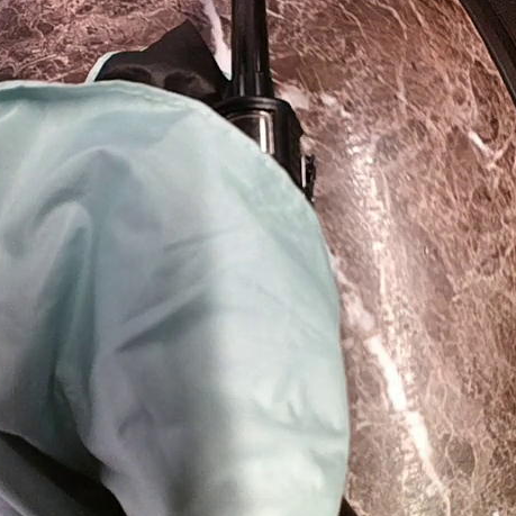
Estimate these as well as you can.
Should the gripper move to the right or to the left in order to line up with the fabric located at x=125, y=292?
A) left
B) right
A)
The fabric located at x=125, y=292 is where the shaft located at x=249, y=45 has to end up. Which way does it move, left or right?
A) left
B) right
A)
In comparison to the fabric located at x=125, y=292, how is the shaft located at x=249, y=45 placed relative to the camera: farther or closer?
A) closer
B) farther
B)
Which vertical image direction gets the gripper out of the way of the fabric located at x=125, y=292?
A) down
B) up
A)
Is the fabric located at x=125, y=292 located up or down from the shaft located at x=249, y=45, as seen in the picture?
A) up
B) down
B)
